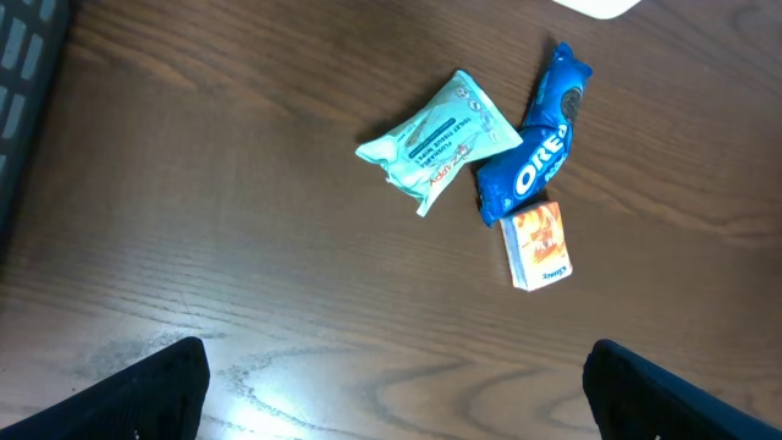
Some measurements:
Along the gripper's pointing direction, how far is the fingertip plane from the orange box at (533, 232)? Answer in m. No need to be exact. 0.25 m
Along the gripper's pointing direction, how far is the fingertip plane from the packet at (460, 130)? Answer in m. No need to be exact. 0.25 m
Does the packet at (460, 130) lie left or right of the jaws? right
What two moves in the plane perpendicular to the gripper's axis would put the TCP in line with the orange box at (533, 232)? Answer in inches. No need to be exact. right 5 in, then down 4 in
